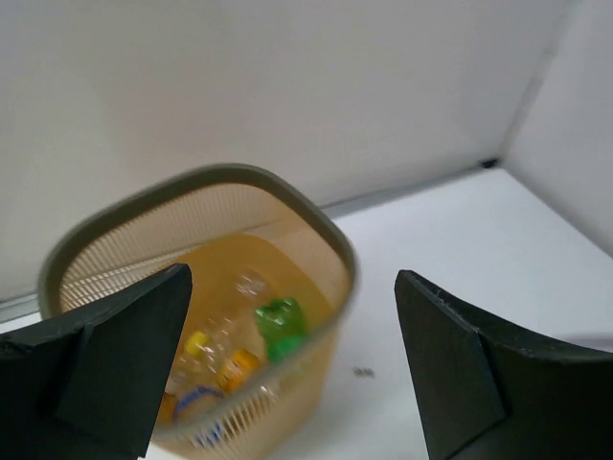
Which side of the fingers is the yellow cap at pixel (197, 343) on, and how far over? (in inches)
Left by 5.9 in
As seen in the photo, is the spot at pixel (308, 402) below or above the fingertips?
Below
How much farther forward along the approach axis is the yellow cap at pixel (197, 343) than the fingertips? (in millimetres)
Roughly 134 mm
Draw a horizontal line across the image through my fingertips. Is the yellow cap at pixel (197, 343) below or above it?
Below
